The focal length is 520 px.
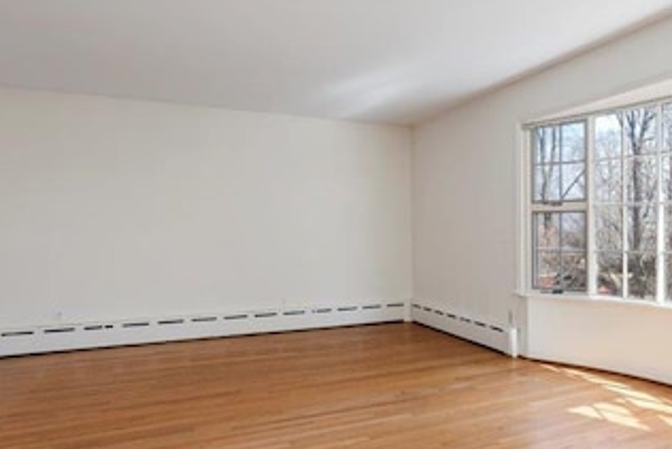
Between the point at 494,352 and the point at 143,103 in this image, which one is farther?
the point at 143,103

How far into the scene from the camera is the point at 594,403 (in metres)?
3.50

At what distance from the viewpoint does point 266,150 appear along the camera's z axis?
7158 millimetres

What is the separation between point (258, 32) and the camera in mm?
4344

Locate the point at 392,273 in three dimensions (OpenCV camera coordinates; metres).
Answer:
(0.88, 0.70, 7.50)

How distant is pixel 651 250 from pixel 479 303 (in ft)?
7.38

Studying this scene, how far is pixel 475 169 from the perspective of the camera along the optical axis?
232 inches

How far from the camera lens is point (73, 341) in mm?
6632

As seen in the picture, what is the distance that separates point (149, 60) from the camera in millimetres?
5290

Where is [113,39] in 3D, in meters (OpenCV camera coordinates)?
(-1.63, -1.45, 4.78)

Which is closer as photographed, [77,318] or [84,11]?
[84,11]

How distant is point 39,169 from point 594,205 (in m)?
5.81

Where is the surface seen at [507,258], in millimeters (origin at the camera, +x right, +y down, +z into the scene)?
(1818, 356, 5220)

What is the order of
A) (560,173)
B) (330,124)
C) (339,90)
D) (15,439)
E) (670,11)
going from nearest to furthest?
1. (670,11)
2. (15,439)
3. (560,173)
4. (339,90)
5. (330,124)

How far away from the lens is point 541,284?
490cm

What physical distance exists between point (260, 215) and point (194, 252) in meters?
0.87

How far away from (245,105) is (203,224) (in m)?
1.53

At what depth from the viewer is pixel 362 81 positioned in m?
5.45

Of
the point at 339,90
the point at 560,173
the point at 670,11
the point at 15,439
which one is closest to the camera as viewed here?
the point at 670,11

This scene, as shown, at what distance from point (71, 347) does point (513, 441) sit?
5250mm

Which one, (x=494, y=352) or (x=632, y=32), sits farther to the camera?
(x=494, y=352)

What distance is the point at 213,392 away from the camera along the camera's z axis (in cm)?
465

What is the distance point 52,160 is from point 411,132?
417cm
